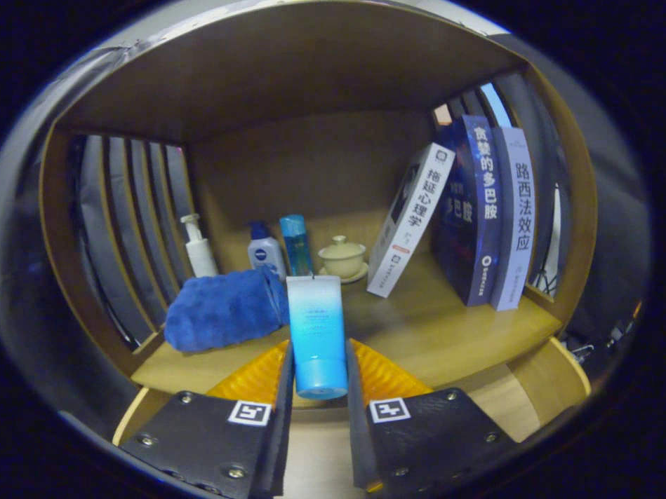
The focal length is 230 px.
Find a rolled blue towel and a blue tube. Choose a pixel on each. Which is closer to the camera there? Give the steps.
Rolled blue towel: pixel (224, 310), depth ≈ 24.5 cm
Blue tube: pixel (316, 333), depth ≈ 13.0 cm
Depths: 13.0 < 24.5
Closer: blue tube
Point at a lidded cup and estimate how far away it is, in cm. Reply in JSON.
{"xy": [342, 257], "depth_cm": 36.6}
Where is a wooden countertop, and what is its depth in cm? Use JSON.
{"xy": [448, 331], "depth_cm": 22.0}
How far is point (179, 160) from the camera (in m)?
0.37
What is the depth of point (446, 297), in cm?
28.8
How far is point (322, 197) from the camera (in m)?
0.43
